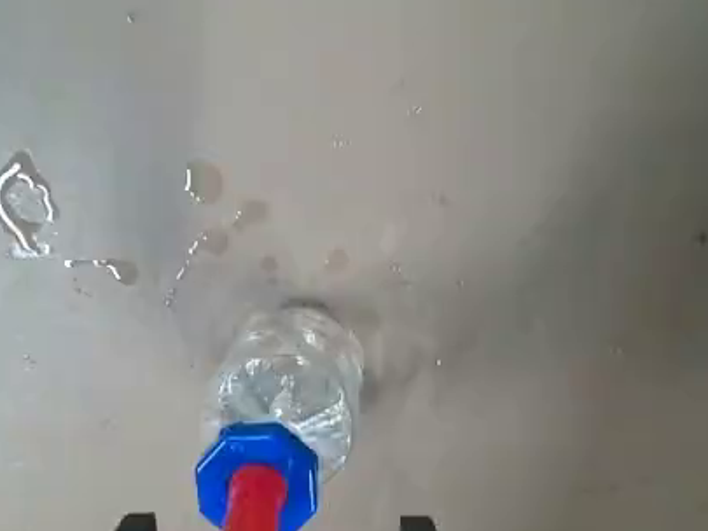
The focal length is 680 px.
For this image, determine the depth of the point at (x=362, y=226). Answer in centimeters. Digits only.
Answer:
28.1
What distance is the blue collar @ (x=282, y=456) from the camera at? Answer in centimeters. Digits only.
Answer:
18.7
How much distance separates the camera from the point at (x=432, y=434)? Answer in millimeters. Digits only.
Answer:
296
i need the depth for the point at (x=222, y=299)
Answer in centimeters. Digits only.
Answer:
28.9
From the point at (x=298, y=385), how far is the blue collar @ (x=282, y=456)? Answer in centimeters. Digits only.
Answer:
5.1
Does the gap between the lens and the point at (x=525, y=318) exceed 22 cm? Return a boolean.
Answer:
true
